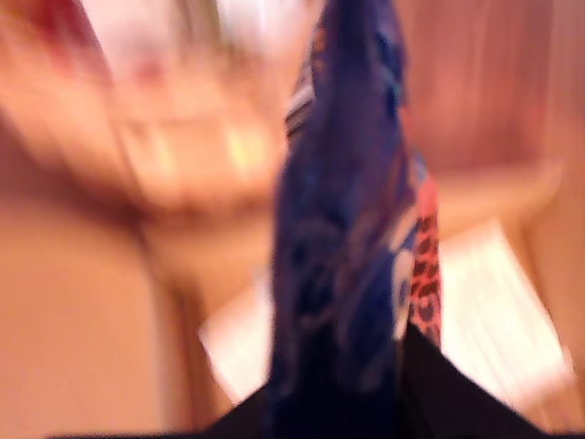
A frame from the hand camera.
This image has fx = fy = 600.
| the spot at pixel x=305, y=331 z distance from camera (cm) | 7.5 |
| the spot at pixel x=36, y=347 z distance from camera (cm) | 30.8 |
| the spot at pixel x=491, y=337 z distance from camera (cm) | 31.2 |
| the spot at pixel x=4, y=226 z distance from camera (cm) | 32.4 |
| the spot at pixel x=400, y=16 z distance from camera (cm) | 35.9 |
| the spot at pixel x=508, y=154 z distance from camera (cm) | 33.9 |
